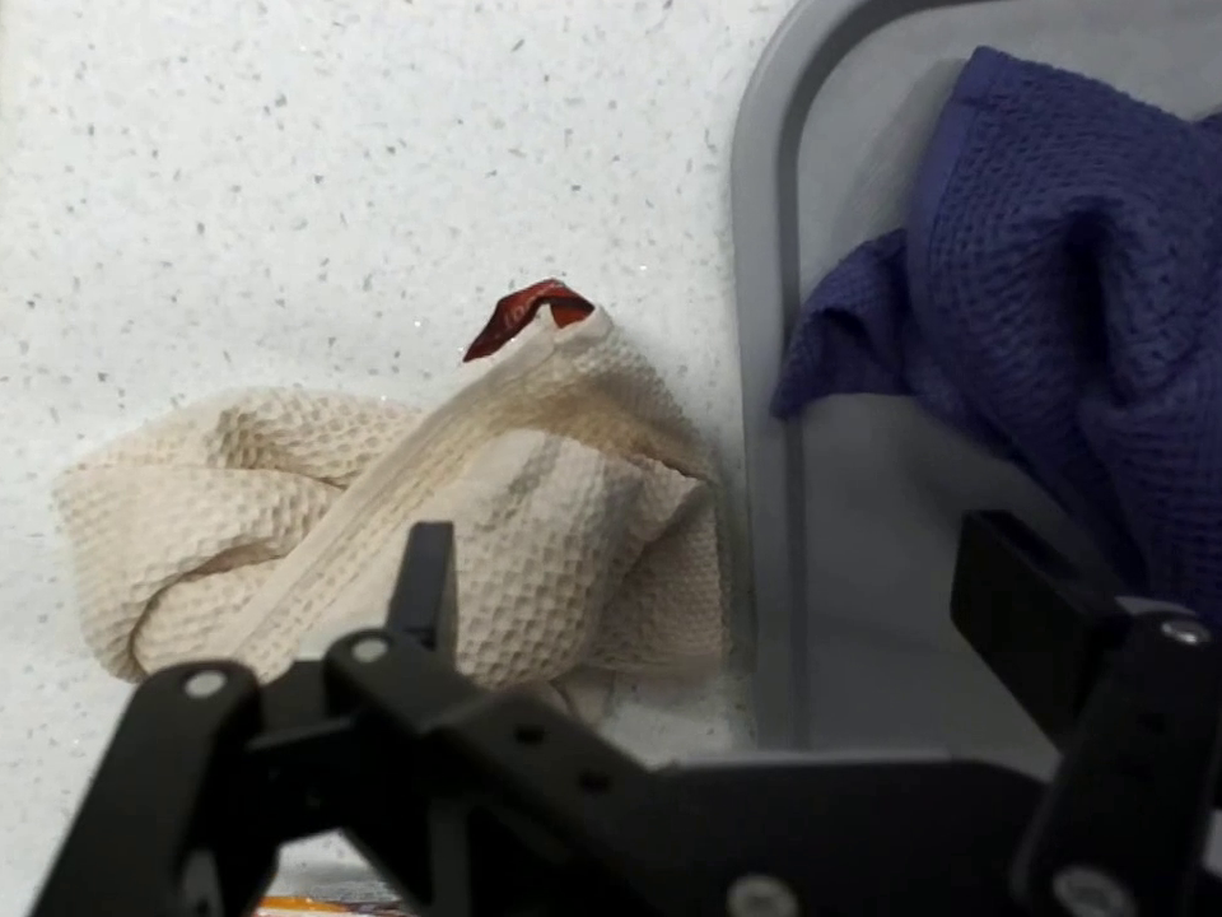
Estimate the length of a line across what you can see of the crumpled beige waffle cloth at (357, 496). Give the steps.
Actual size ≈ 18.6 cm
Edges: (58, 516), (715, 473)
Apparent size = √((715 − 58)² + (516 − 473)²) = 658 px
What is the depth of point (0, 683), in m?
0.307
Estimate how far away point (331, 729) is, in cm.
10.6
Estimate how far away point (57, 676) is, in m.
0.307
